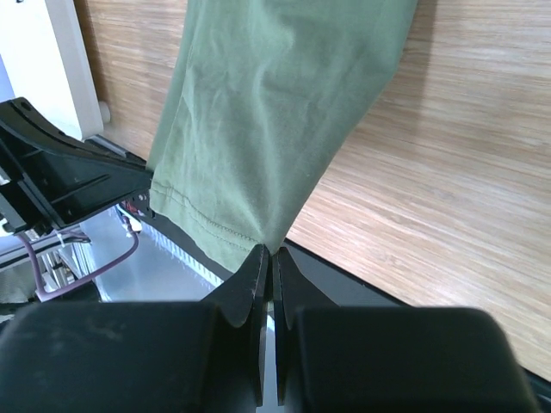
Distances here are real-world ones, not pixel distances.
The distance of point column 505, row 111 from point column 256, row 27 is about 16.1 centimetres.
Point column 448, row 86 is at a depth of 17.8 centimetres.
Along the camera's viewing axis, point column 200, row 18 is 26.0 centimetres out.
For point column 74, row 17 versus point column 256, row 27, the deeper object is point column 74, row 17.
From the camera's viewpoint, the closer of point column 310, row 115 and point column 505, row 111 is point column 505, row 111.
